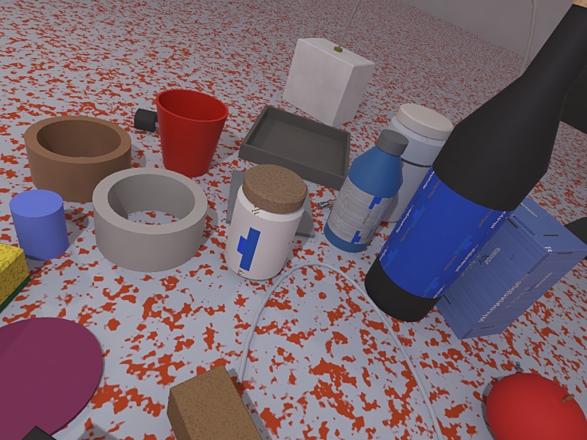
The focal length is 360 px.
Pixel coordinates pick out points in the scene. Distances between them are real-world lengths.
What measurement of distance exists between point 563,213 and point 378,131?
0.389m

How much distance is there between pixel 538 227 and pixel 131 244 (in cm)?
35.5

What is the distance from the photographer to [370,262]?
1.409 feet

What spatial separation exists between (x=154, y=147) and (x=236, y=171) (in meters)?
0.115

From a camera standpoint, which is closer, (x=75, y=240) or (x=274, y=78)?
(x=75, y=240)

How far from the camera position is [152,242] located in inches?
12.16

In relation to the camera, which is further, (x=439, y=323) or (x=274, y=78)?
(x=274, y=78)

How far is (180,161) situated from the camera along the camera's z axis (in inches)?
17.21

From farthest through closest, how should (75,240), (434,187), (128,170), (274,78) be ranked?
(274,78) → (128,170) → (75,240) → (434,187)

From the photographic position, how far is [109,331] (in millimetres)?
280

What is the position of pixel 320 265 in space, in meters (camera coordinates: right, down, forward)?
(0.029, 0.051, 0.400)

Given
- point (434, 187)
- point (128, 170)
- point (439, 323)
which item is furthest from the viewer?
point (439, 323)

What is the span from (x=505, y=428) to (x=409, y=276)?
0.440 feet

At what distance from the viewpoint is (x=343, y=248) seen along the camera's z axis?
1.411 feet

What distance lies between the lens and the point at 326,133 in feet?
2.147

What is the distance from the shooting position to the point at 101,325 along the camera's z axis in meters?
0.282

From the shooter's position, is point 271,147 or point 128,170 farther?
point 271,147

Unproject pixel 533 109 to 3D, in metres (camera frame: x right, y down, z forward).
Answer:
(0.166, -0.076, 0.250)

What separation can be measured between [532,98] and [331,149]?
39.1 centimetres

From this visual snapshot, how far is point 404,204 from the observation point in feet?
1.583

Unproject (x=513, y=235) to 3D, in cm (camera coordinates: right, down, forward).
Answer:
(19.4, 1.4, 32.0)

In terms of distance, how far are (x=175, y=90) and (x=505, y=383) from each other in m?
0.453

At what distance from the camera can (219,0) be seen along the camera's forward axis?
4.309 feet
